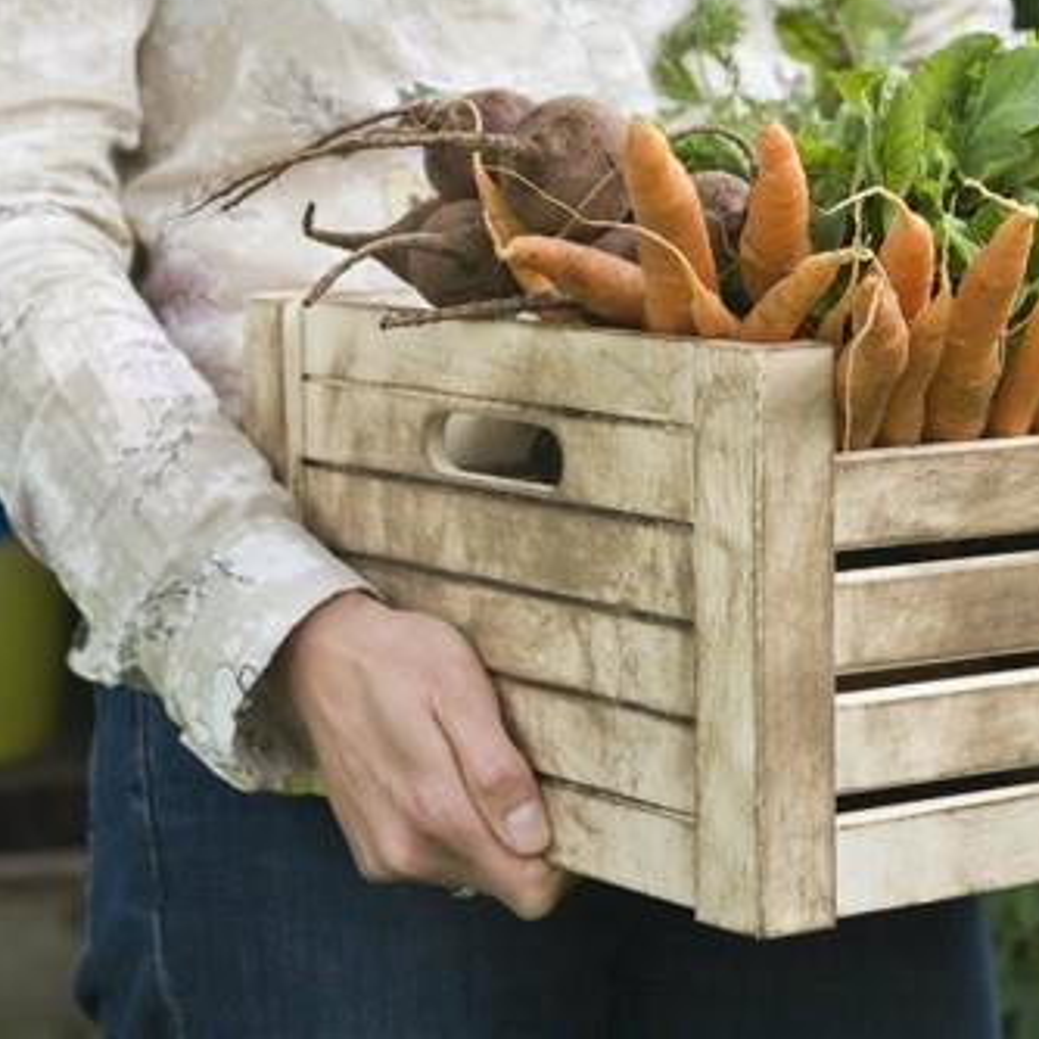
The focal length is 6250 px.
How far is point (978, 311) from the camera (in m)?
2.32
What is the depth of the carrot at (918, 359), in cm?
231.4
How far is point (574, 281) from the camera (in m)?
2.34
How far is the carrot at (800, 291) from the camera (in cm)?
230.5
